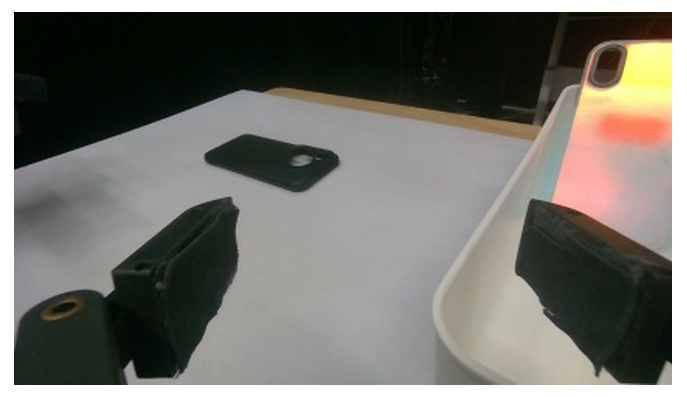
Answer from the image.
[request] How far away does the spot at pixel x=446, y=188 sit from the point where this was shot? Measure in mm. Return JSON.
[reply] {"result_mm": 332}
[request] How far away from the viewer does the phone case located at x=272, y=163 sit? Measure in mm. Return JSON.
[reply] {"result_mm": 386}
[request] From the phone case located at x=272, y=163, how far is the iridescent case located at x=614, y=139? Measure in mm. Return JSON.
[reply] {"result_mm": 314}
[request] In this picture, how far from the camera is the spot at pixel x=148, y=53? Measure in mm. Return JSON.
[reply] {"result_mm": 1037}
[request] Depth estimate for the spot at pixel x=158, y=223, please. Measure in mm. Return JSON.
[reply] {"result_mm": 326}
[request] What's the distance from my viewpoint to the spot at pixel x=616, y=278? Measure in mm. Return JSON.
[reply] {"result_mm": 65}
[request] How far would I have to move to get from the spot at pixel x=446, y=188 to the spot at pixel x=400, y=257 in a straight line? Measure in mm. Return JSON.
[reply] {"result_mm": 106}
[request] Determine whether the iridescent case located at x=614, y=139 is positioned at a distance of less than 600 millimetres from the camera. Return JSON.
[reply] {"result": true}
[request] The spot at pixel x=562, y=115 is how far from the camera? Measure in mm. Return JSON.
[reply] {"result_mm": 261}
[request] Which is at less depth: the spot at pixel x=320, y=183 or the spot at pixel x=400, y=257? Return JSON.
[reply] {"result": "spot at pixel x=400, y=257"}
